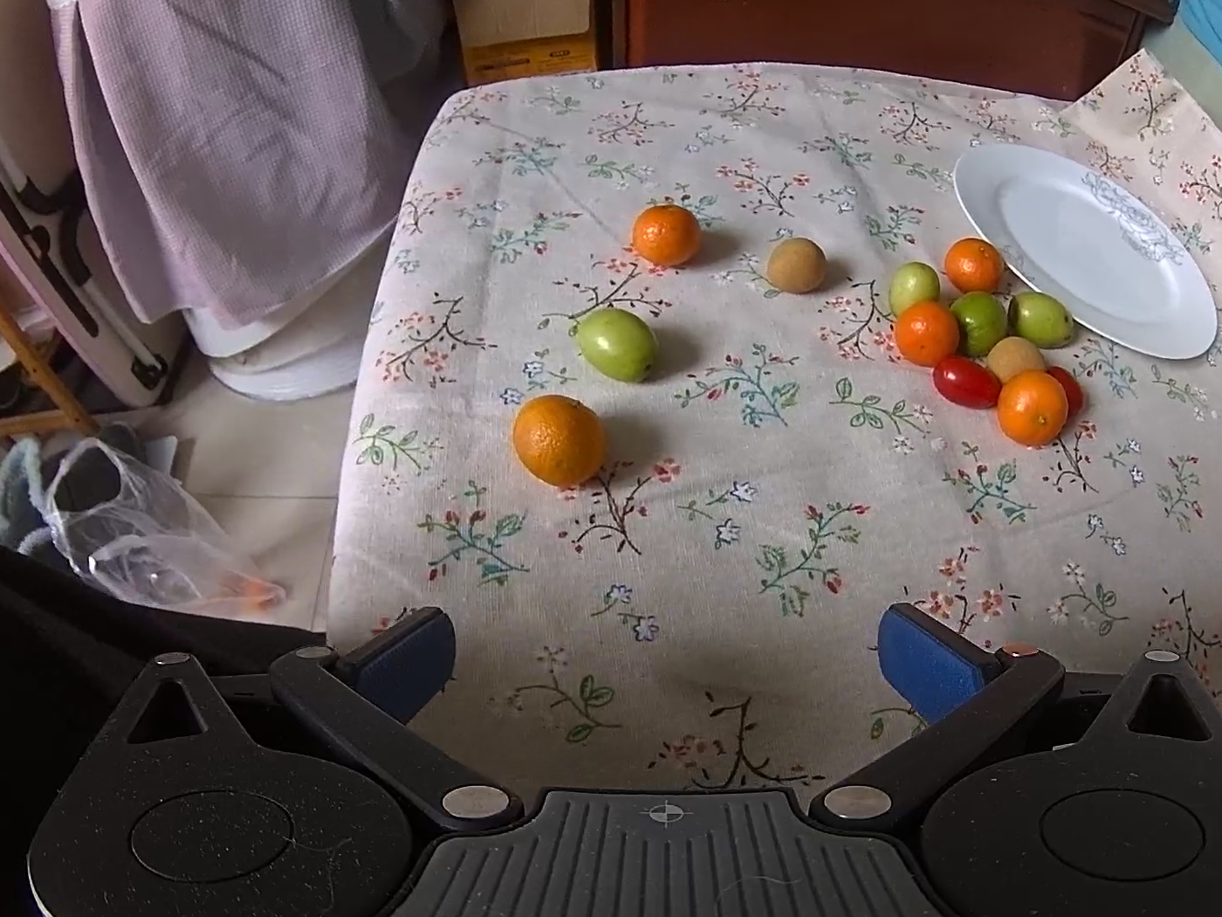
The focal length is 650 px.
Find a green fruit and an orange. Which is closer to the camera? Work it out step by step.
Green fruit: at (615, 341), depth ≈ 25.8 cm
Orange: at (558, 437), depth ≈ 22.2 cm
Depths: 22.2 < 25.8
Answer: orange
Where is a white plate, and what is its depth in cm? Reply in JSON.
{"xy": [1061, 224], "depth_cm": 35.9}
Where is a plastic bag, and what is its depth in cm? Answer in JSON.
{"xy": [150, 547], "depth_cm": 36.7}
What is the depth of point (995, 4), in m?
0.375
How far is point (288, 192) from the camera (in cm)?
48.6
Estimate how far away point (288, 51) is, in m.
0.390
